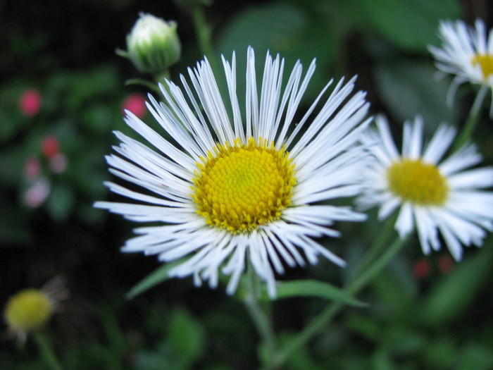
<question>How about the white daisy flower at (241,173), does it exceed 0.053 m across? (yes/no)</question>
<answer>no</answer>
<question>Camera distance of the yellow disc floret at (244,185)?</question>
<answer>0.057 m</answer>
<question>Length of the straight line joining the out-of-focus leaf at (313,291) and the yellow disc floret at (244,185)?</question>
<answer>0.010 m</answer>
